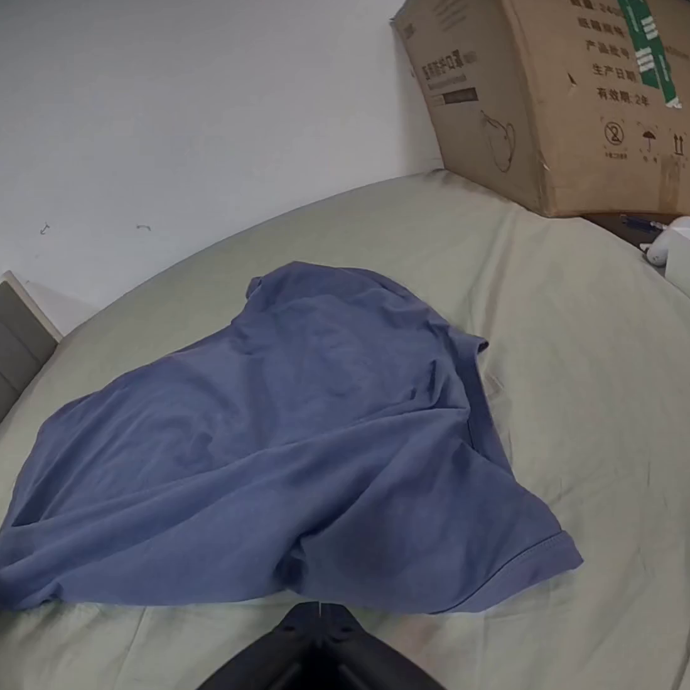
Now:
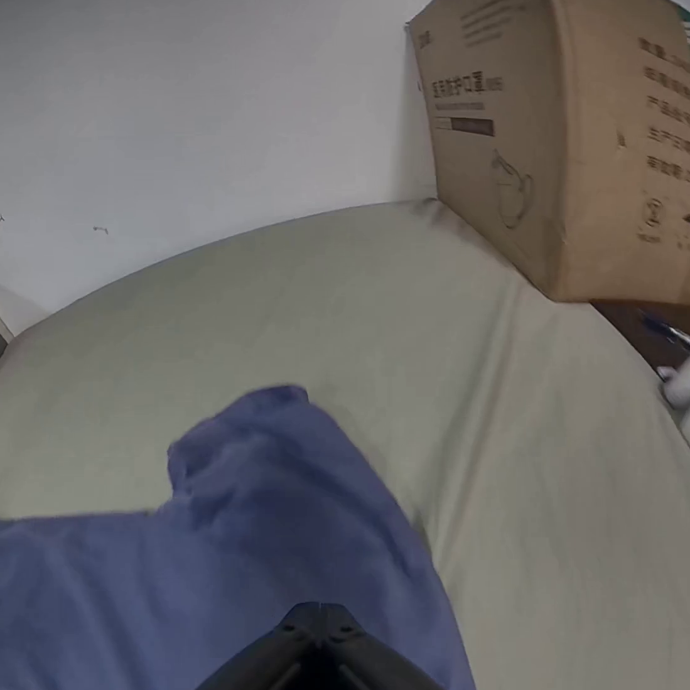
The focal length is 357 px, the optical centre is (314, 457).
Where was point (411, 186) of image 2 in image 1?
[419, 160]
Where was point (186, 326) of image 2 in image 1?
[242, 277]
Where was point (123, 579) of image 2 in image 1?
[214, 422]
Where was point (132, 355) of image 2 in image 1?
[196, 304]
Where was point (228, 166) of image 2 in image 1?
[255, 160]
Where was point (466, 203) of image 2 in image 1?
[468, 165]
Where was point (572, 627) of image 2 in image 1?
[604, 384]
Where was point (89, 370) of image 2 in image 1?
[155, 324]
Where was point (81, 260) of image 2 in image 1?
[126, 257]
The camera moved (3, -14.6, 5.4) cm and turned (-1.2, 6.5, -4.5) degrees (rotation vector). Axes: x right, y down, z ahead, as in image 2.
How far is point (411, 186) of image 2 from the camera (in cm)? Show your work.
Match in image 1: (419, 160)
Lens distortion: too large to triangulate
Estimated depth ≈ 73.4 cm
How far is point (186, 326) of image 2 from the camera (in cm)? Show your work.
Match in image 1: (242, 277)
Lens distortion: too large to triangulate
Estimated depth ≈ 50.7 cm
